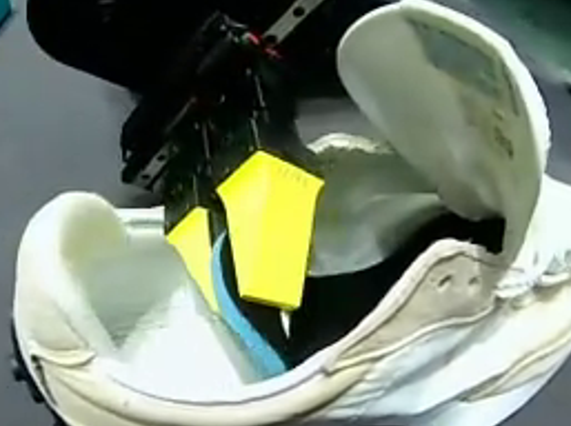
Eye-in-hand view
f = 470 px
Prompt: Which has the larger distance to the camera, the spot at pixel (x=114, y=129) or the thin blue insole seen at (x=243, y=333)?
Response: The spot at pixel (x=114, y=129)

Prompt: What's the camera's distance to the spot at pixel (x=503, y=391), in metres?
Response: Around 0.171 m

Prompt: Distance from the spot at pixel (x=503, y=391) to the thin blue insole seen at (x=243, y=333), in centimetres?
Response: Around 11.9 cm

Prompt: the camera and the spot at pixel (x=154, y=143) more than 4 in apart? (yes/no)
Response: Yes

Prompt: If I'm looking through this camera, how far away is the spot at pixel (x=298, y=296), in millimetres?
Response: Around 129 mm

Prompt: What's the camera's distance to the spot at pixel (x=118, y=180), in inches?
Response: Around 11.4 in

